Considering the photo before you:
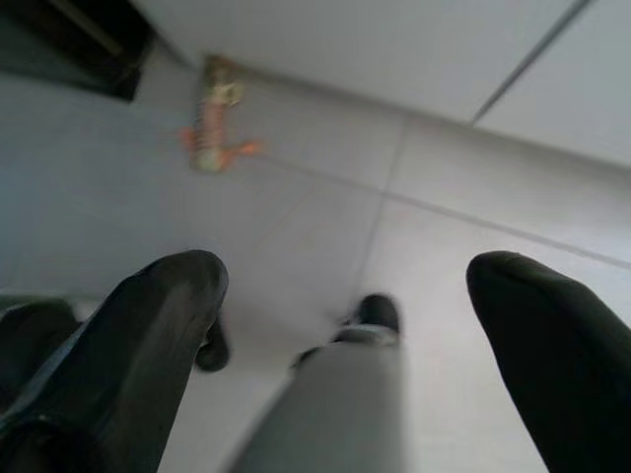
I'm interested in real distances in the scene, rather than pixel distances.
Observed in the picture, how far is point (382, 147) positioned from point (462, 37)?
0.278 m

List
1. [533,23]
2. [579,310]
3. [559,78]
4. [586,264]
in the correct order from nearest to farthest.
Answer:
[579,310]
[533,23]
[559,78]
[586,264]

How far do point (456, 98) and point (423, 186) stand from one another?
0.167 meters

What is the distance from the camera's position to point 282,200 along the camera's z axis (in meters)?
0.640

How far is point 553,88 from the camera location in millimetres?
385

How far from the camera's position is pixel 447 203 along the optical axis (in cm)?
61.1

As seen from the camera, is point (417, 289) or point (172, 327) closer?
point (172, 327)

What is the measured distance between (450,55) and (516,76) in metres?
0.067

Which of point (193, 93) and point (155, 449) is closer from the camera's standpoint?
point (155, 449)

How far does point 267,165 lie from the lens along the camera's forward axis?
2.114ft

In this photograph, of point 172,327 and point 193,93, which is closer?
point 172,327

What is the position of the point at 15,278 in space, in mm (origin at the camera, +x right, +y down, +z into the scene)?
(-557, 86, 737)

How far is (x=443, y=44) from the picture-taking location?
14.57 inches

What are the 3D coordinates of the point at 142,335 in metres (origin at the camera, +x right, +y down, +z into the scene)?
(-0.028, 0.017, 0.064)

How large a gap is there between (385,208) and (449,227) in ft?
0.331

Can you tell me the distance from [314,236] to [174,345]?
559 millimetres

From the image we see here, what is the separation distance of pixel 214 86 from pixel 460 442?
25.83 inches

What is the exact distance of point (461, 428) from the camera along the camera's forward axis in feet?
1.926

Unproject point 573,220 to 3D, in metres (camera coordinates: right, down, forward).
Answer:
(0.382, -0.017, 0.589)

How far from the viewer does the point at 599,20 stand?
11.07 inches

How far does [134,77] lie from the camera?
0.665 metres

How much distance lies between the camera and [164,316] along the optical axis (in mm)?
70

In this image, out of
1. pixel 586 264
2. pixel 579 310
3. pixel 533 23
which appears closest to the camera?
pixel 579 310
